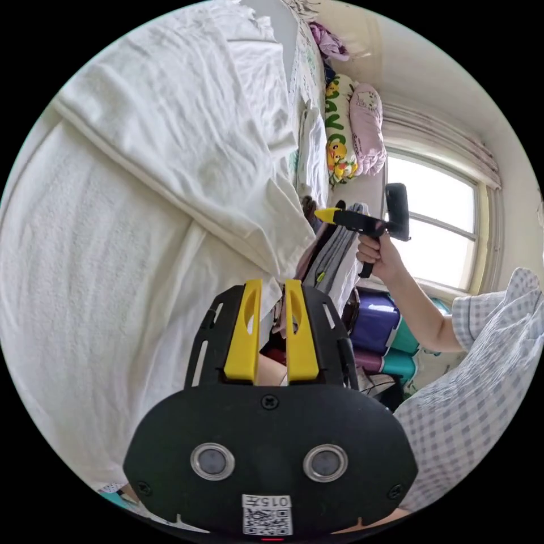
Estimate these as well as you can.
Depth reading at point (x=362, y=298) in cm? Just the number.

101.6

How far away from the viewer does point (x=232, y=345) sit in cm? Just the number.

7.2

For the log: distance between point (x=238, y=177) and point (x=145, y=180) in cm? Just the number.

8.0

